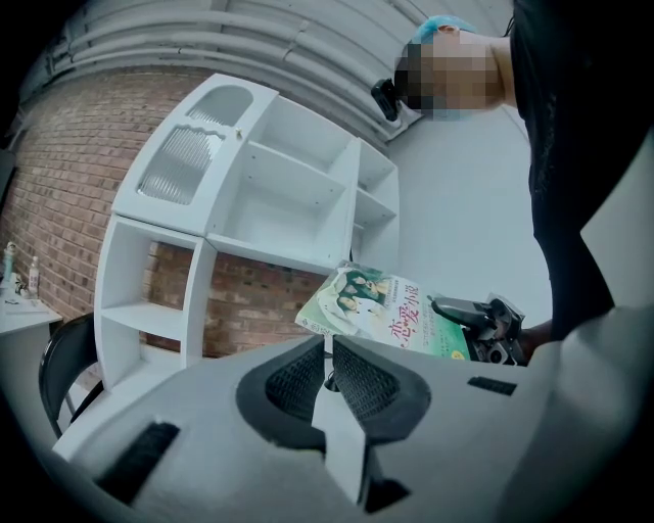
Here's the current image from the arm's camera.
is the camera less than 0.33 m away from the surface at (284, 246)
Nope

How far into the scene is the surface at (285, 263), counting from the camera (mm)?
I'd estimate 562 mm.

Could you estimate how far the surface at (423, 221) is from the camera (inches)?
Its depth is about 37.4 in.

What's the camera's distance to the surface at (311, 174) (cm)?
The surface at (311, 174) sits about 52.0 cm away.

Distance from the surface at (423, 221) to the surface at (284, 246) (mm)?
My estimate is 919 mm.

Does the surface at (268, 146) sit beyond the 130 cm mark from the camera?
Nope

